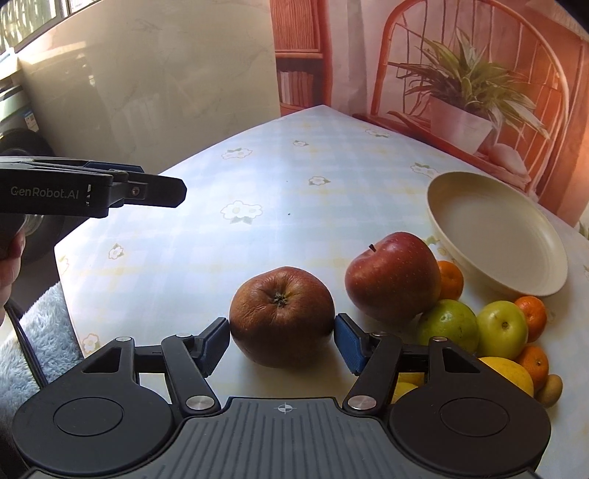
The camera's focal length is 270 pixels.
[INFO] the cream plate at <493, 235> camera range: 24.0 centimetres
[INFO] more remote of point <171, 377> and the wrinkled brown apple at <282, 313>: The wrinkled brown apple at <282, 313>
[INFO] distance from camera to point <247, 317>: 12.5 centimetres
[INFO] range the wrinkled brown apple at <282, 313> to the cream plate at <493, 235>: 26.7 centimetres
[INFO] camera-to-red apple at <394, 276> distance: 15.6 centimetres
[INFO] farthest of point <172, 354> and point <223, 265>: Point <223, 265>
